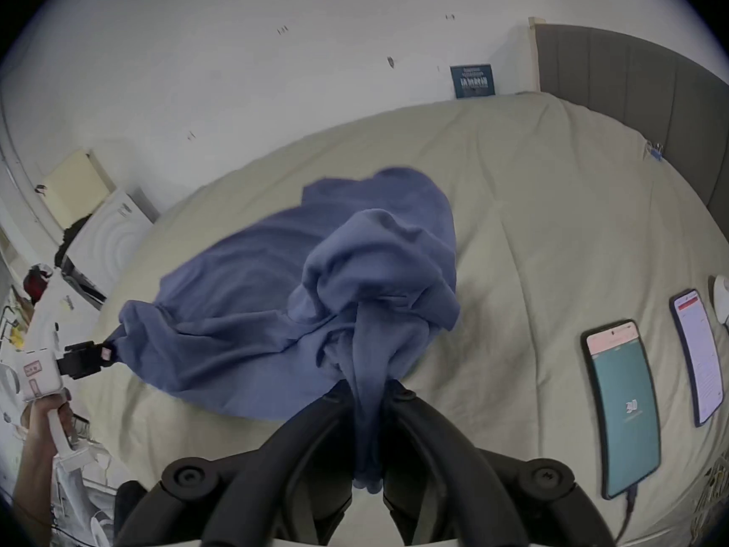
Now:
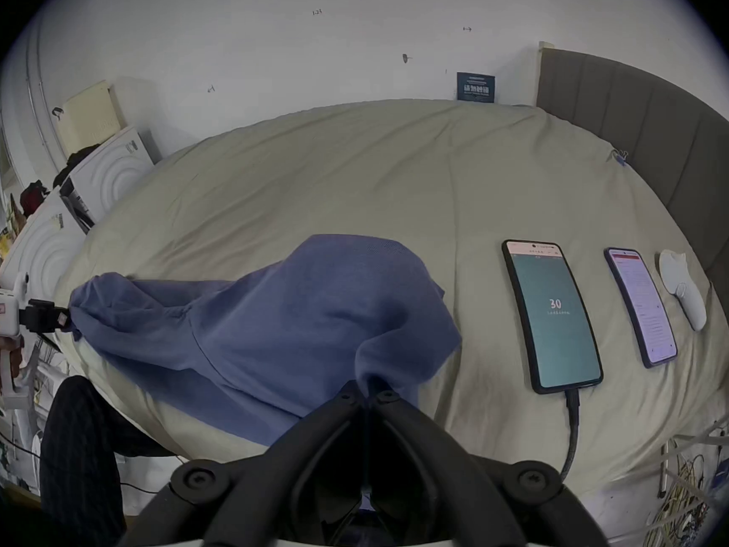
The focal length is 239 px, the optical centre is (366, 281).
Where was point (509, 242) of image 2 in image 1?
[589, 337]
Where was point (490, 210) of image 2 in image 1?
[561, 285]
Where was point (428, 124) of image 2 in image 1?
[447, 146]
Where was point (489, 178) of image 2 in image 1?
[548, 228]
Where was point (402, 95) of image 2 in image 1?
[397, 103]
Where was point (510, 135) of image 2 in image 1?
[543, 146]
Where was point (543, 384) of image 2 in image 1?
[611, 491]
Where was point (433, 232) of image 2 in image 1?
[506, 341]
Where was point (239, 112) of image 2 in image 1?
[227, 155]
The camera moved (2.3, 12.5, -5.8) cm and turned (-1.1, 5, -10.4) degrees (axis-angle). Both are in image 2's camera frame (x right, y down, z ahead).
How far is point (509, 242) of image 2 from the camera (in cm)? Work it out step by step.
Same point in image 1: (589, 337)
Lens distortion: too large to triangulate
Depth ~ 23.0 cm
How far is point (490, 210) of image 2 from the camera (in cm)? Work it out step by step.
Same point in image 1: (561, 285)
Lens distortion: too large to triangulate
Depth ~ 26.7 cm
